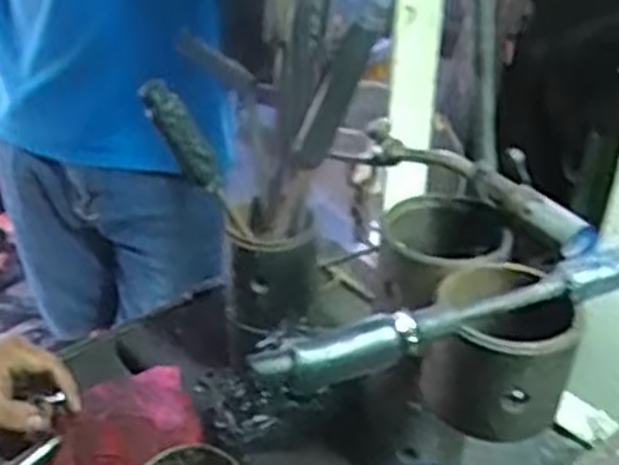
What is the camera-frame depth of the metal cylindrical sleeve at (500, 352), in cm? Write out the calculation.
Edges: (501, 262), (500, 442)
True size parallel to the image plane ≈ 11.4 cm
Apparent size = sqrt((501 - 500)^2 + (442 - 262)^2) = 180 px
Focal length ≈ 860 px
Depth = focal length * true size / apparent size = 860 * 11.4 / 180 = 54.5 cm
